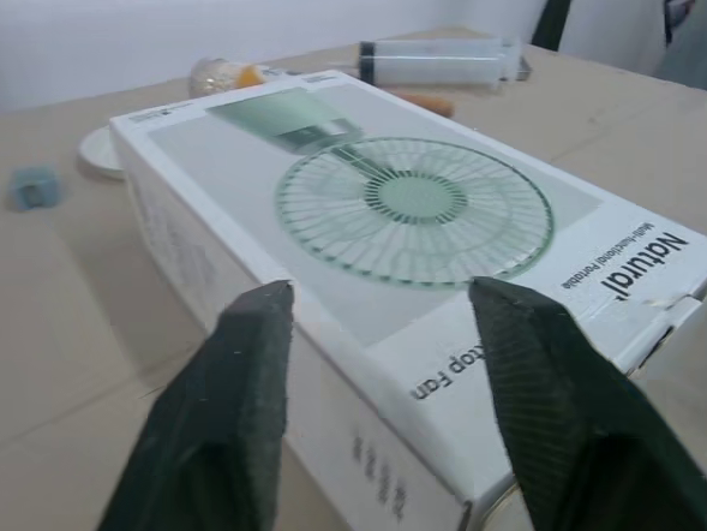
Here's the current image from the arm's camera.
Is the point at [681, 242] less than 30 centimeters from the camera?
yes
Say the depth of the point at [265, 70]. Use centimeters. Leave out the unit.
40.4
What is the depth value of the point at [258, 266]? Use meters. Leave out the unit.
0.151
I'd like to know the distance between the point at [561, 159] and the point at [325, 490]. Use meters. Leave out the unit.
0.344
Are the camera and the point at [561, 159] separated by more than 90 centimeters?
no
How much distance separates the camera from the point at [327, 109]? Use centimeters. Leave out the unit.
26.0
